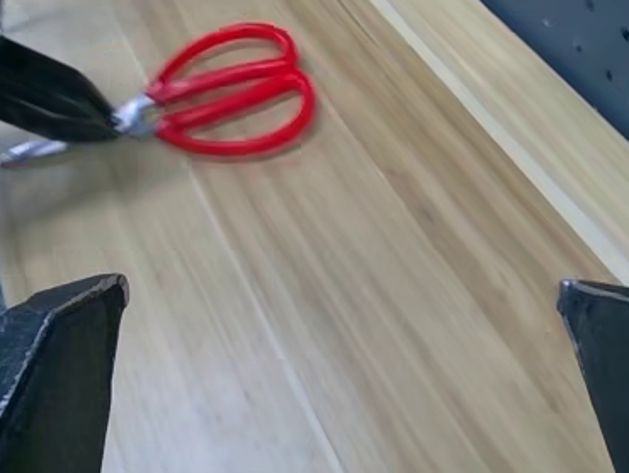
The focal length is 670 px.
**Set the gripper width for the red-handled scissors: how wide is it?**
91 mm.

